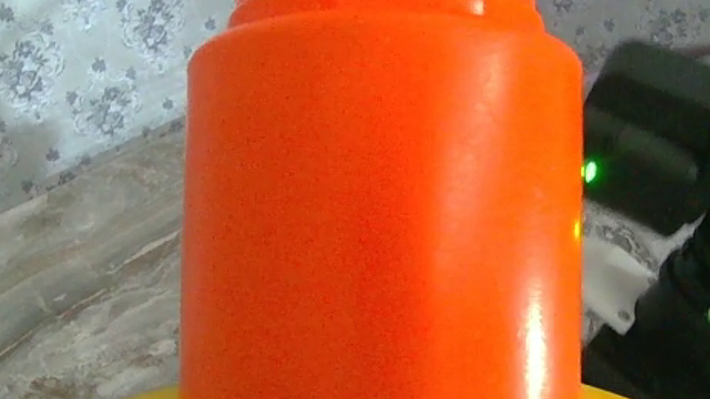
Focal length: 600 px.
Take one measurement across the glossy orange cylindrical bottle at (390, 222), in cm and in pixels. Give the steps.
Actual size: about 4.6 cm
Edges: (184, 222), (578, 222)
Apparent size = 578 - 184 = 394 px
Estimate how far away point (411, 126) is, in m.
0.059
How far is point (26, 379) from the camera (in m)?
0.378
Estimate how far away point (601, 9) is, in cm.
65.1
